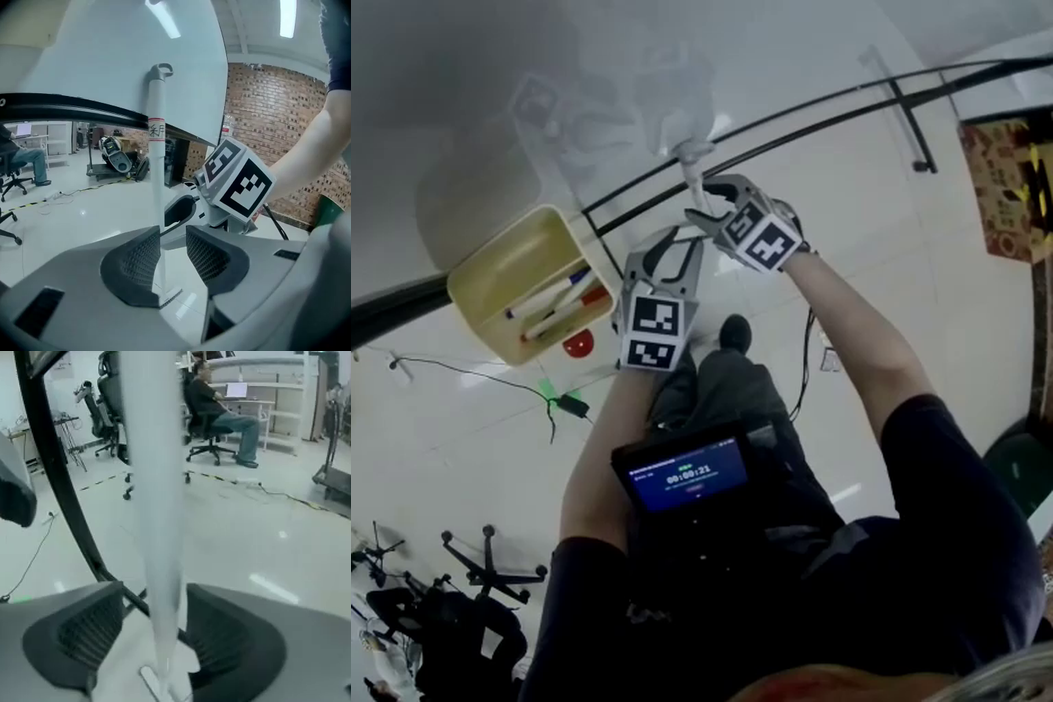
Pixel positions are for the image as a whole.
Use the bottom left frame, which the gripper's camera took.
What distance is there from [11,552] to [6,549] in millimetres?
80

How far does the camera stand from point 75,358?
196.4 cm

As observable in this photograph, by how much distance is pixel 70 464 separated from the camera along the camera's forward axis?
2396 mm

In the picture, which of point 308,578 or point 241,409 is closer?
point 308,578

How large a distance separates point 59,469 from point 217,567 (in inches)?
34.31

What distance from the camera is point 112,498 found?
151.4 centimetres

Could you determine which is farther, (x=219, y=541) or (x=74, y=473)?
(x=74, y=473)

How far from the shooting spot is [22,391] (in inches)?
5.77

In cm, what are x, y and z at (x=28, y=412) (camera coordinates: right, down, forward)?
(-23.1, -17.3, 17.3)

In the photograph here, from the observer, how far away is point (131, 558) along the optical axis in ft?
3.30

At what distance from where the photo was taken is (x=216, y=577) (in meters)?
0.89

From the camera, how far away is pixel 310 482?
151.4 centimetres

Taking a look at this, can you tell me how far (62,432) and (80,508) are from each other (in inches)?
130.25

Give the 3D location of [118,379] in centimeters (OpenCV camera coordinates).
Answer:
(-36.9, -96.9, 83.7)

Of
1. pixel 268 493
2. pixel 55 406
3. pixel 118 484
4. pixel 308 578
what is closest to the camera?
pixel 308 578

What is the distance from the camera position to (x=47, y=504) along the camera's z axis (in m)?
1.47

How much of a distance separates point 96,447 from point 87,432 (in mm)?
374
